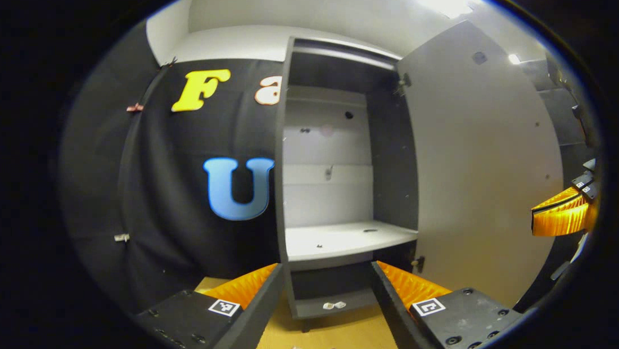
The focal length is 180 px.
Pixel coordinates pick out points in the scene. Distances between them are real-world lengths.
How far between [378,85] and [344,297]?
850 mm

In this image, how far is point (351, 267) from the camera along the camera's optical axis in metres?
0.596

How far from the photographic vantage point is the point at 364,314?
41.1cm

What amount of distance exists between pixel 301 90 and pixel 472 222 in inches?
30.33

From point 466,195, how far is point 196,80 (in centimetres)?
129.3

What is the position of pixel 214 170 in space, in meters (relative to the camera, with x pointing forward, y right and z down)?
(0.753, -0.437, -0.025)

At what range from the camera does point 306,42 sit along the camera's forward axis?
0.414 m

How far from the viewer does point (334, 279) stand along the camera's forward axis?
513 millimetres

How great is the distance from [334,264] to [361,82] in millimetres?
816

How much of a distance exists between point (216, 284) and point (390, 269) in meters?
0.887

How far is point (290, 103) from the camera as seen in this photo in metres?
0.677

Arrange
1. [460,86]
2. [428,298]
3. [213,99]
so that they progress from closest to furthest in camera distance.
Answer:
1. [428,298]
2. [460,86]
3. [213,99]

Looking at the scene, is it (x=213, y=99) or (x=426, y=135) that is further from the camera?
(x=213, y=99)

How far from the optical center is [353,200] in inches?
26.67

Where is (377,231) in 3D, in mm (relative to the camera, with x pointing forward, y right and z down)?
(488, 199, 193)

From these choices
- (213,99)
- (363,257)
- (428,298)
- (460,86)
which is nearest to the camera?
(428,298)

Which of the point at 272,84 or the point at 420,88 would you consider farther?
the point at 272,84

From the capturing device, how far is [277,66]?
3.011 feet

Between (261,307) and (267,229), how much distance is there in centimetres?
73.4

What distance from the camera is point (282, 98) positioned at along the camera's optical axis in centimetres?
35.7

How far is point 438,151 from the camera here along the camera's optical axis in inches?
13.92

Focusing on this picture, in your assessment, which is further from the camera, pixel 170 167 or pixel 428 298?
pixel 170 167

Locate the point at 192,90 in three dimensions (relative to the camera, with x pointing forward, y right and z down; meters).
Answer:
(0.754, -0.664, -0.532)
